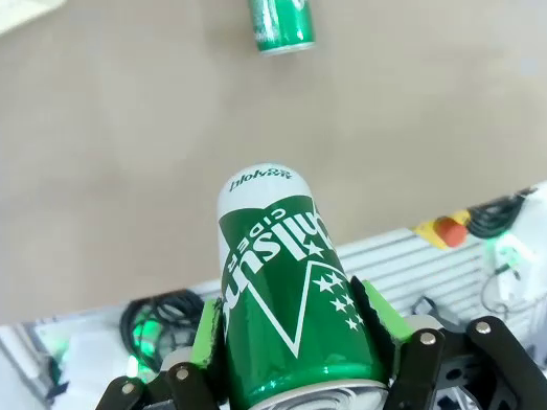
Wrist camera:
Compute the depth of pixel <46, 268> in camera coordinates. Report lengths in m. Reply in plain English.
0.39 m, roughly.
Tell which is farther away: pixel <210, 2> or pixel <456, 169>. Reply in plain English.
Probably pixel <456, 169>.
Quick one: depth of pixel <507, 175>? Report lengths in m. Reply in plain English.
Roughly 0.43 m.
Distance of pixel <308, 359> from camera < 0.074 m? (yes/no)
No
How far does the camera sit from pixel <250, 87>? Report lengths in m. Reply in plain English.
About 0.35 m.
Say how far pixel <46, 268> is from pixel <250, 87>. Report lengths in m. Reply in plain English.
Best guess: 0.31 m.
